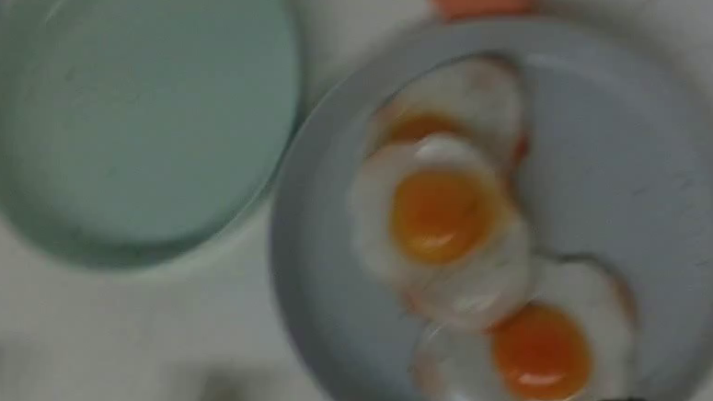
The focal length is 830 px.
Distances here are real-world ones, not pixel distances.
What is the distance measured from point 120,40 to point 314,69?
11.1cm

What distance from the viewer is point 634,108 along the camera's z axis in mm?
325

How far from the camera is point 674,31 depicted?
33.0 centimetres

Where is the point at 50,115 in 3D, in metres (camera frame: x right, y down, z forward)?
(-0.157, -0.043, 0.439)

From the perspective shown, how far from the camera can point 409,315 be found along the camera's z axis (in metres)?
0.340

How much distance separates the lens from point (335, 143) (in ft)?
1.207

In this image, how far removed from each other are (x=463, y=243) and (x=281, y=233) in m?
0.083

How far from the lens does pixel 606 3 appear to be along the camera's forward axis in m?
0.344

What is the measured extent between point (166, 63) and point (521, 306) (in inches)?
8.53

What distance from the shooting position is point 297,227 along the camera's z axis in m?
0.362

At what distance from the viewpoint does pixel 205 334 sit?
0.378 meters

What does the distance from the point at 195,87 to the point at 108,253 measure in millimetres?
90

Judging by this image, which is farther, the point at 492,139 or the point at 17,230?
the point at 17,230

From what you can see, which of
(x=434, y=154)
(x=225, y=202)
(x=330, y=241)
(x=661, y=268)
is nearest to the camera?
(x=661, y=268)

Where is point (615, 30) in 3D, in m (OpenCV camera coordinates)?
(0.104, -0.068, 0.340)

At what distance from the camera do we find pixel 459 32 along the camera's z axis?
348 millimetres

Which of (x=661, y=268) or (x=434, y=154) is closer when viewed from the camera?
(x=661, y=268)

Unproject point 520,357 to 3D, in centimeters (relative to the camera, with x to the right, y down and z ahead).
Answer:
(6.2, 5.9, 31.1)

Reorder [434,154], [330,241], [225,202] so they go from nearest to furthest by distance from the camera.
[434,154], [330,241], [225,202]

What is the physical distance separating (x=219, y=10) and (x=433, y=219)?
6.57 inches

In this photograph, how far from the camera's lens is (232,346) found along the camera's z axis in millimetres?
372

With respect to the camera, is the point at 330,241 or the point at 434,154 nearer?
the point at 434,154

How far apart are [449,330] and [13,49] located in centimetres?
27.9
